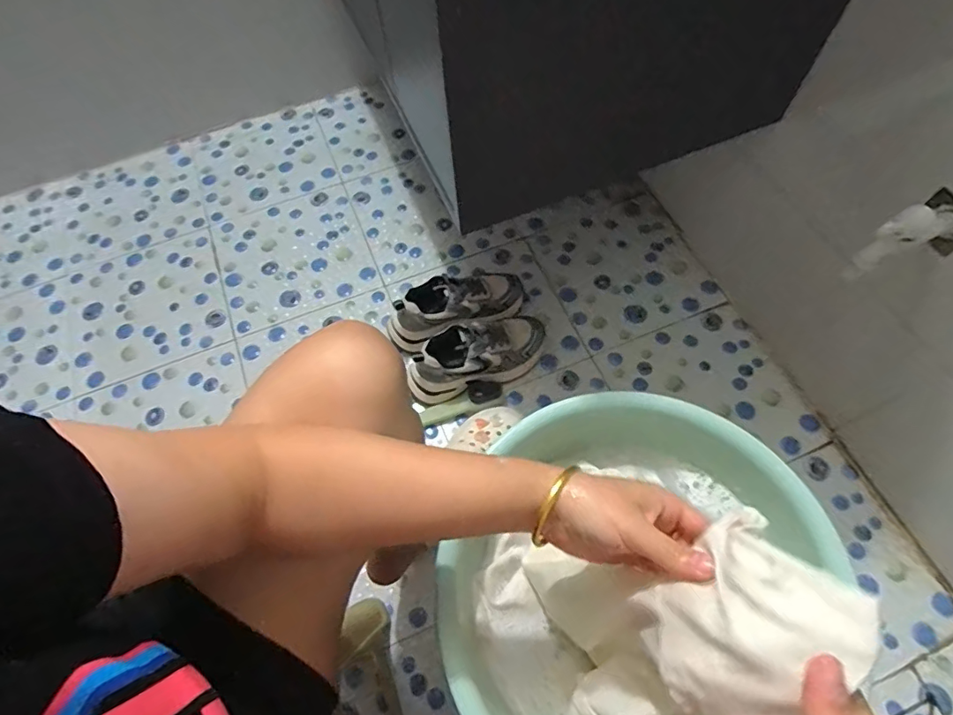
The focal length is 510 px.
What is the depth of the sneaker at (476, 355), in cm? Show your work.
Opposite edges: (406, 376), (545, 333)
Physical size across the view ≈ 24.9 cm
Size in pixels = √((545 − 406)² + (376 − 333)²) = 145 px
Distance = focal length × physical size / size in pixels = 510 × 24.9 / 145 = 87.6 cm
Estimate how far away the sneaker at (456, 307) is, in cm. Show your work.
Opposite edges: (387, 332), (520, 279)
Physical size across the view ≈ 25.7 cm
Size in pixels = √((520 − 387)² + (332 − 279)²) = 143 px
Distance = focal length × physical size / size in pixels = 510 × 25.7 / 143 = 91.7 cm
